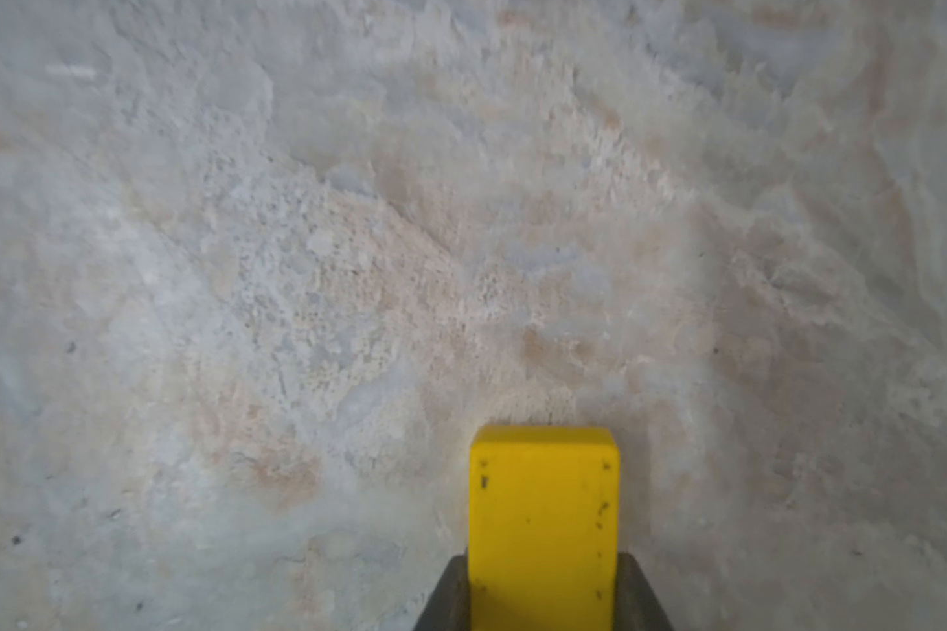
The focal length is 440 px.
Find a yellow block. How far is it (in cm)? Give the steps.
Location: (545, 473)
Edge pixels: (468, 557), (615, 560)
Apparent span = sqrt((615 - 468)^2 + (560 - 557)^2) = 147 px
Physical span: about 2.7 cm
Distance from the camera = focal length * physical span / apparent span = 440 * 2.7 / 147 = 8.1 cm
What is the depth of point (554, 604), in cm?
8.1
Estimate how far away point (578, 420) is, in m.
0.105
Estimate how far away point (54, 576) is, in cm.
9.0
